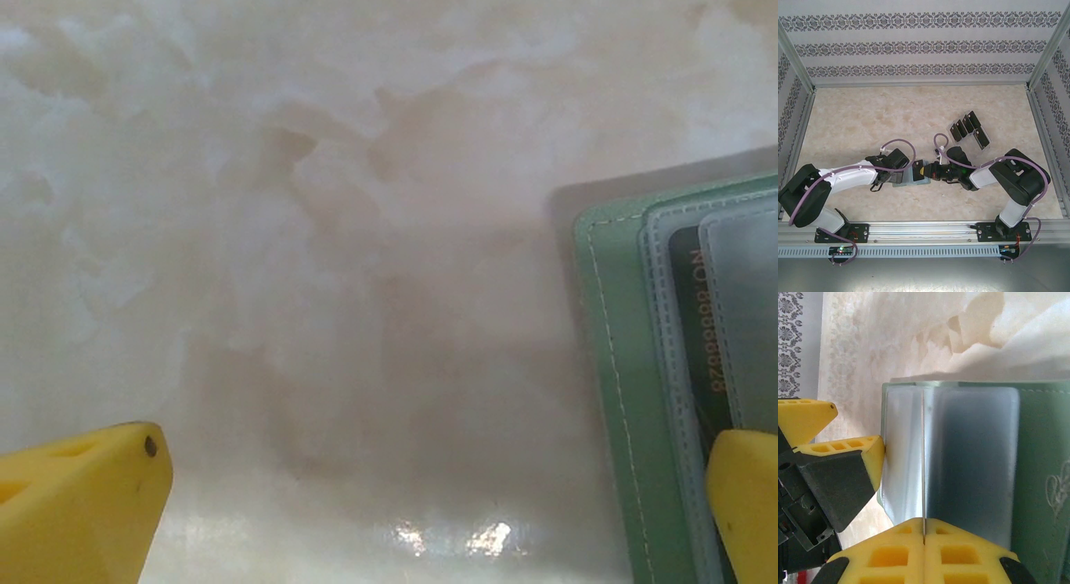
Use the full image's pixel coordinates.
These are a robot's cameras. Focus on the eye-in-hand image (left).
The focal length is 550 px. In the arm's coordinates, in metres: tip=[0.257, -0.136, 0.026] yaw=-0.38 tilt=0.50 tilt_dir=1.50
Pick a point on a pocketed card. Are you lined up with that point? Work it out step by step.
Pocketed card: pixel (692, 336)
Going straight down, the gripper lands at: (452, 425)
Gap right in the picture ≈ 0.045 m
Gap up in the picture ≈ 0.020 m
Picture right, in the arm's axes = (cos(yaw), sin(yaw)) = (cos(-0.38), sin(-0.38)) = (0.929, -0.371)
Picture up, in the arm's axes = (-sin(yaw), cos(yaw)) = (0.371, 0.929)
Move = gap right × picture right + gap up × picture up = 0.045 × (0.929, -0.371) + 0.020 × (0.371, 0.929) = (0.049, 0.002) m
Target = tip + move = (0.257, -0.136) + (0.049, 0.002) = (0.306, -0.134) m
Distance to move = √(0.049² + 0.002²) = 0.049 m
Lined up (within 0.02 m)? 0.049 ≥ 0.02, so no
